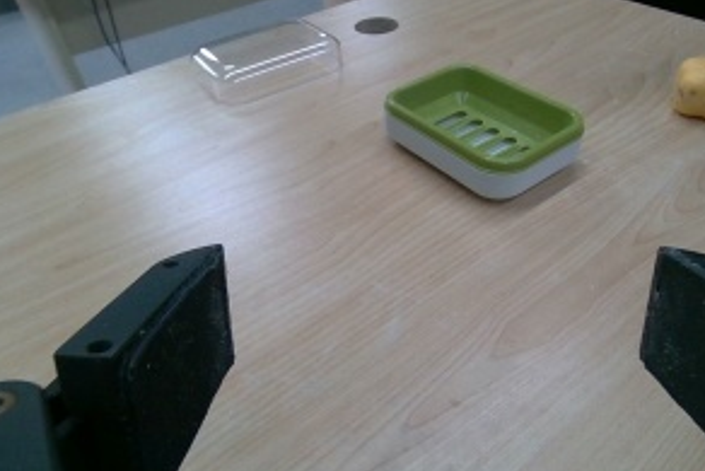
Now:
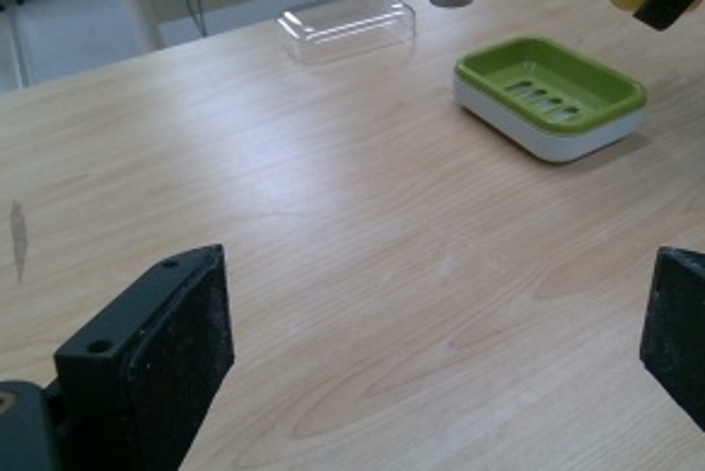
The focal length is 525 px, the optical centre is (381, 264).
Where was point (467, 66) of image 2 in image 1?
[397, 101]
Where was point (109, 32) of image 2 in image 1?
[23, 65]
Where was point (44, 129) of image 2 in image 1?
out of view
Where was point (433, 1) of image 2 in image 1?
[357, 27]
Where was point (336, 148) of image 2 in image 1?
[265, 199]
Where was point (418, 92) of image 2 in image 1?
[350, 129]
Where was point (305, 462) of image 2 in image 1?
out of view
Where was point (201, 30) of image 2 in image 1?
[121, 60]
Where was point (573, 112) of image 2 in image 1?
[511, 143]
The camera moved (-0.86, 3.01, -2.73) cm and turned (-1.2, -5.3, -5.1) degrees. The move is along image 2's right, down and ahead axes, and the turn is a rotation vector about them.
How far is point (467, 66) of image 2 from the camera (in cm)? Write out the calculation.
Same point in image 1: (397, 101)
Lens distortion: small
With the camera's turn undone = (397, 101) rotated by (1.2, 5.3, 5.1) degrees = (461, 92)
Disparity in y = 92 - 66 = 26 px
Pixels from centre = 92 - 264 = -172 px
Depth = (focal length × move down - pixels from centre × move ahead) / disparity = (525 × 3.01 - (-172) × (-2.73)) / 26 = (1580.25 - 469.56) / 26 = 1110.69 / 26 = 42.7 cm
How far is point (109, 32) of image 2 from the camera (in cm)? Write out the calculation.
Same point in image 1: (23, 65)
Lens distortion: small
With the camera's turn undone = (23, 65) rotated by (1.2, 5.3, 5.1) degrees = (106, 36)
Disparity in y = 36 - 32 = 4 px, too small to triangulate
Depth by eye ≈ 244.0 cm
